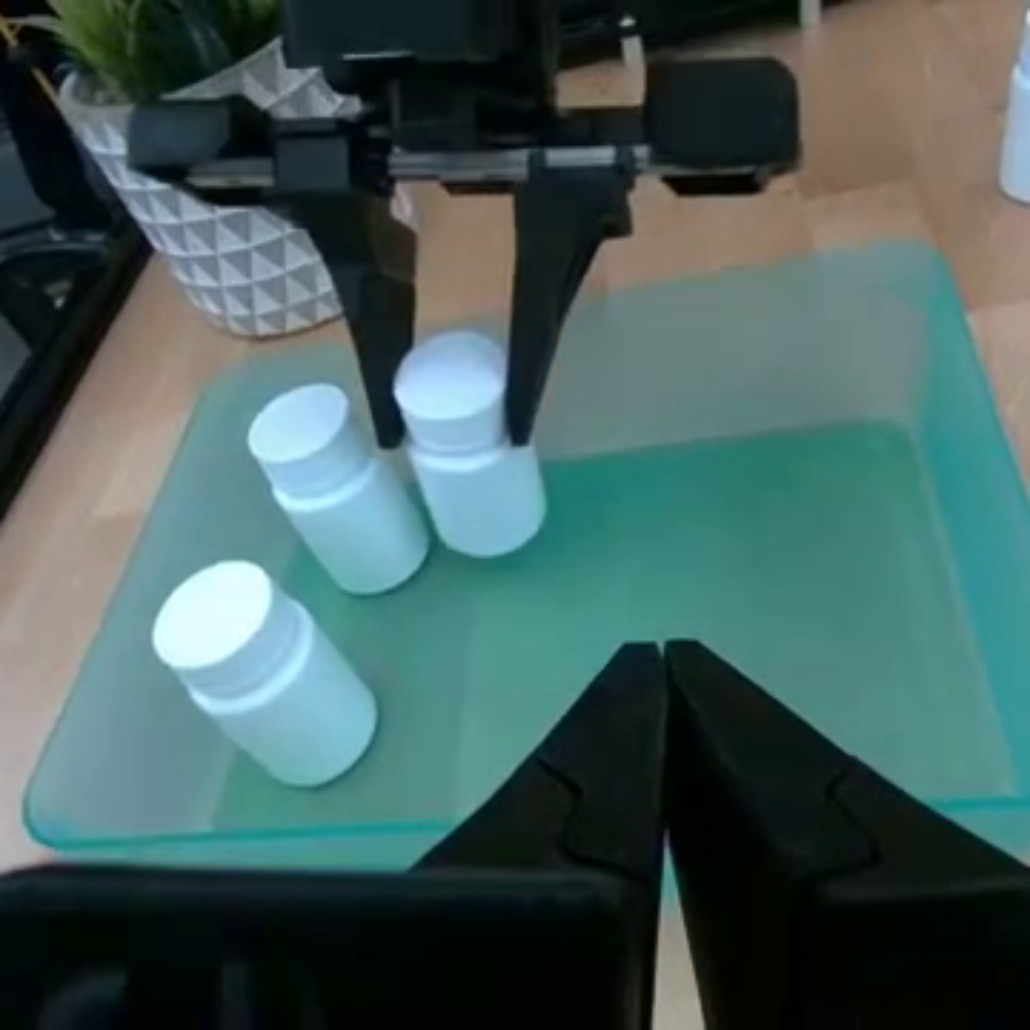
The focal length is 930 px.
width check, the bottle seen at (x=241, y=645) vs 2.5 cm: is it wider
Yep
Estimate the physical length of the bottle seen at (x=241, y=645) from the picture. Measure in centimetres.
7.6 cm
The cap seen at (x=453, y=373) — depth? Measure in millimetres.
273 mm
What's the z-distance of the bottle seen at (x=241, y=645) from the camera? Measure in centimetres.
24.3 cm
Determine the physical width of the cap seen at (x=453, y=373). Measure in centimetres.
3.3 cm
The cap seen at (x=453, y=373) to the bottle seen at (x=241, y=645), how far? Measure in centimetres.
9.7 cm
